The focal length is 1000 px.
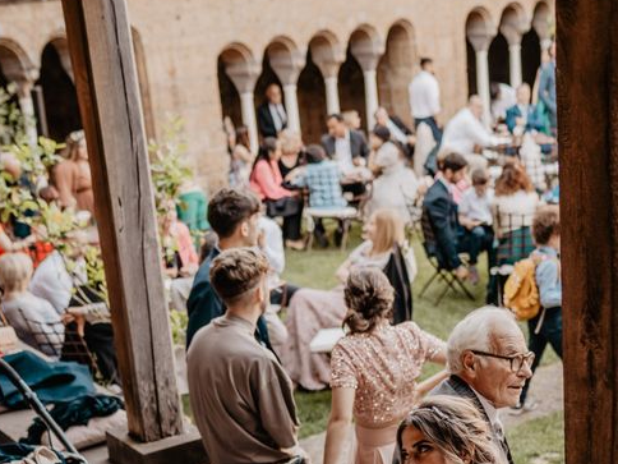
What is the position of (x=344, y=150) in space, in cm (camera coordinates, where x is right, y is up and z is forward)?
(44, 103, 1251)

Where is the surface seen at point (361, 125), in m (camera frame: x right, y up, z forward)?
(1.02, 2.03, 19.06)

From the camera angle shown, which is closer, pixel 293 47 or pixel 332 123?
pixel 332 123

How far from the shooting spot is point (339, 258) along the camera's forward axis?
1066cm

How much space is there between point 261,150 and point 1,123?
9.88 ft

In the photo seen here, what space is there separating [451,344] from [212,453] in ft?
4.64

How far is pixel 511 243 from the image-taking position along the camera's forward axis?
765cm

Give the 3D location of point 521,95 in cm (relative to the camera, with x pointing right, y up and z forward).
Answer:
(294, 189, 1372)

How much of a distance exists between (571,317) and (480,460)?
1.40 feet

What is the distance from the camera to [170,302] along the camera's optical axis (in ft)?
24.1

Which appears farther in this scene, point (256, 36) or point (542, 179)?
point (256, 36)

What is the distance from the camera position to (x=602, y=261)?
7.02 ft

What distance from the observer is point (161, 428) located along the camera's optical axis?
4578mm

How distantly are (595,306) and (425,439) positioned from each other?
0.54 metres

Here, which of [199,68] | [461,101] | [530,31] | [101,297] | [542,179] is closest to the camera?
[101,297]

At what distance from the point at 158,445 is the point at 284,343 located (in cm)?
223

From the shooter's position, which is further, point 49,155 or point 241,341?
point 49,155

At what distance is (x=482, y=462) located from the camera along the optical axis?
239cm

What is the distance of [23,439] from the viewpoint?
15.0 ft

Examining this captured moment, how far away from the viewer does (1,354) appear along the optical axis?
5858 mm

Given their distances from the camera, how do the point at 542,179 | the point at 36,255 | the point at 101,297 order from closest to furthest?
the point at 101,297
the point at 36,255
the point at 542,179

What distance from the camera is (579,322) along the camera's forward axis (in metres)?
2.21

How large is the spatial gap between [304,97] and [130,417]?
1445cm
